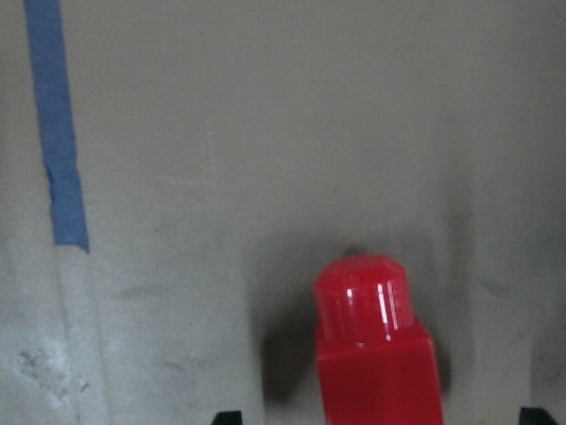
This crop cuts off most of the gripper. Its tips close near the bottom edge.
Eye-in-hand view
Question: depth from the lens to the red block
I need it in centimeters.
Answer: About 12.9 centimeters from the camera.

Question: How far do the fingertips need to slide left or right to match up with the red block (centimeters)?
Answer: Estimate: 0.3 centimeters left.

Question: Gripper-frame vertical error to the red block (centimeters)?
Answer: Around 3.0 centimeters up, I think.

